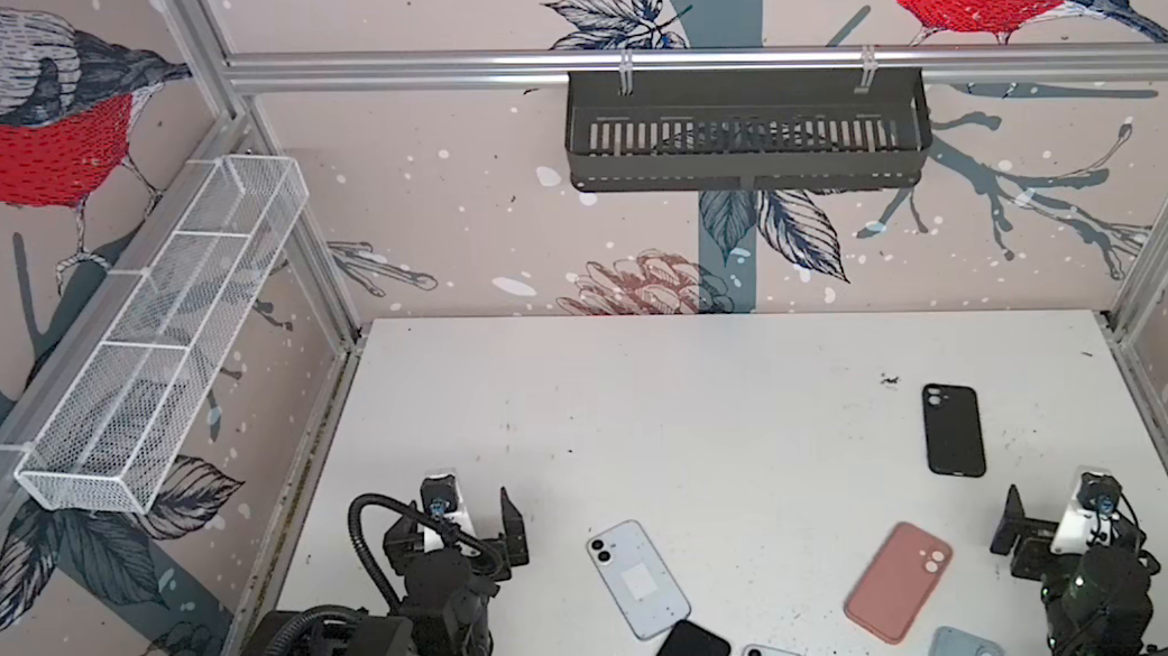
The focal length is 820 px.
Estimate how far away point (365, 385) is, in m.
1.188
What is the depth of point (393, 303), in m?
1.250
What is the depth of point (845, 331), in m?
1.229
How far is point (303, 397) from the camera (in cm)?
118.9
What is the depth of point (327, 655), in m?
0.539
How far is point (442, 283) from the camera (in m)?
1.229
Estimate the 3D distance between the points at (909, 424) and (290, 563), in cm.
81.2
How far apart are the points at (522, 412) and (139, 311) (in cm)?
45.9
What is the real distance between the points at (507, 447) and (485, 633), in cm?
36.4
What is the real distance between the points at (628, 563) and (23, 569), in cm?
57.1
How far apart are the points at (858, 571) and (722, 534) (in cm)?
16.9
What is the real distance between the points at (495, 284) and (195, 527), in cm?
51.2
